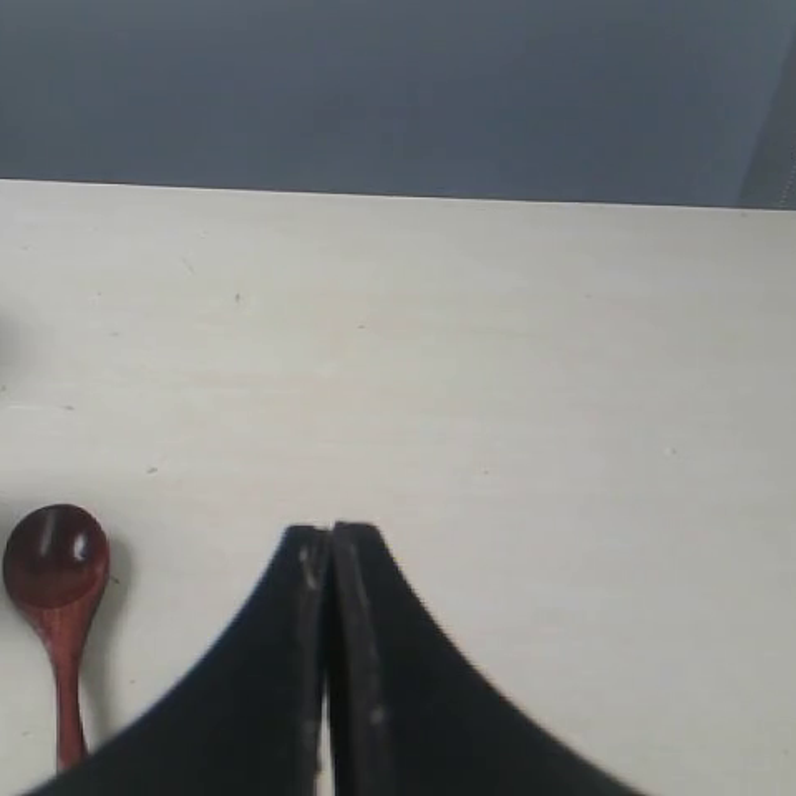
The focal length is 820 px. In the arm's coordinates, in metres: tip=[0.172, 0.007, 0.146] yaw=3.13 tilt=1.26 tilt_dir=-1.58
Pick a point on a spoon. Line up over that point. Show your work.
Spoon: at (60, 602)
Where the gripper would land: below the image
Error right in the image ~ -0.104 m
Error up in the image ~ 0.118 m
Image right, in the arm's axes = (cos(yaw), sin(yaw)) = (cos(3.13), sin(3.13)) = (-1.000, 0.012)
Image up, in the arm's axes = (-sin(yaw), cos(yaw)) = (-0.012, -1.000)
Move = error right * image right + error up * image up = -0.104 * (-1.000, 0.012) + 0.118 * (-0.012, -1.000) = (0.103, -0.119) m
Goal = tip + move = (0.172, 0.007) + (0.103, -0.119) = (0.275, -0.112) m
Distance to move = sqrt(0.103**2 + (-0.119)**2) = 0.157 m
Lined up before the move (within 0.02 m)? 0.157 >= 0.02, so no
